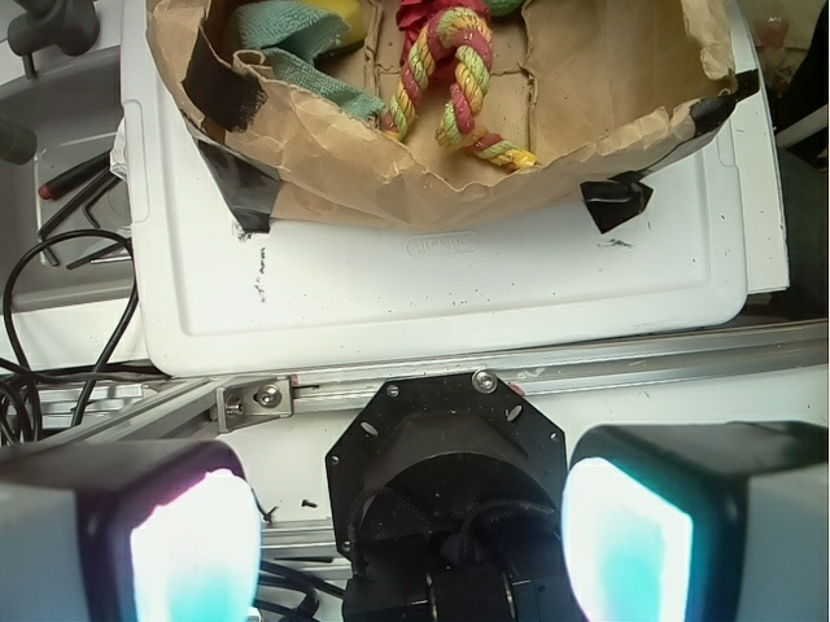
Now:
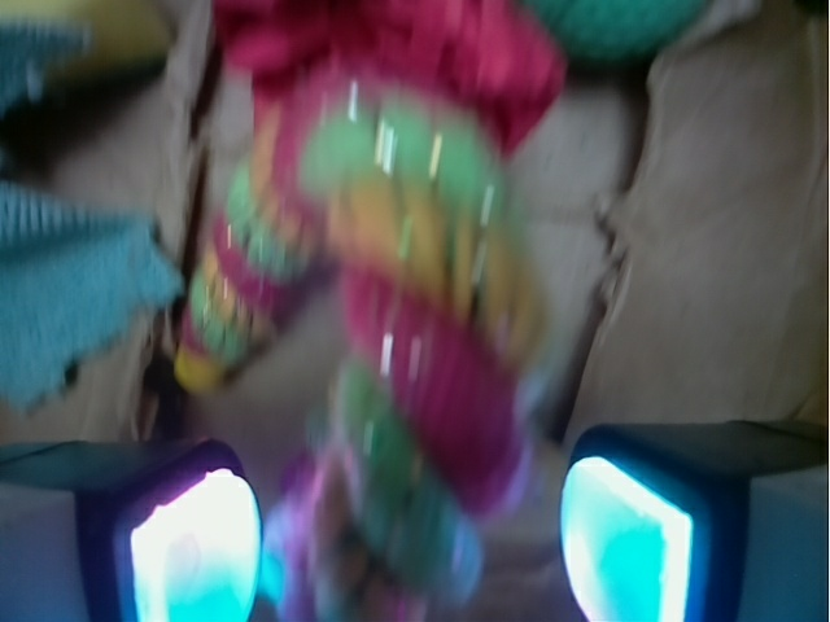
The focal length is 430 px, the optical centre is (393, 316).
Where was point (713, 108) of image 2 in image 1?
[552, 21]
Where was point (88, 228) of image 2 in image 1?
[346, 95]
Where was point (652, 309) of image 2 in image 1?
[551, 97]
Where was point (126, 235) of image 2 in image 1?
[357, 97]
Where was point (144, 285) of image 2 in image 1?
[369, 107]
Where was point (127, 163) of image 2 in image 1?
[350, 78]
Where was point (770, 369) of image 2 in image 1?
[610, 112]
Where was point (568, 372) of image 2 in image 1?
[524, 127]
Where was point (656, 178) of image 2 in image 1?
[537, 49]
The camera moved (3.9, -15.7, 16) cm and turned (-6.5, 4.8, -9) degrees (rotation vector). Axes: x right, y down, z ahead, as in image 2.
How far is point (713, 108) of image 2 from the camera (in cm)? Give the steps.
In image 1: (552, 21)
Lens distortion: too large to triangulate
Estimated depth ≈ 9.1 cm
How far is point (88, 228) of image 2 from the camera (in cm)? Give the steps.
In image 1: (346, 95)
Lens distortion: too large to triangulate
Estimated depth ≈ 8.9 cm
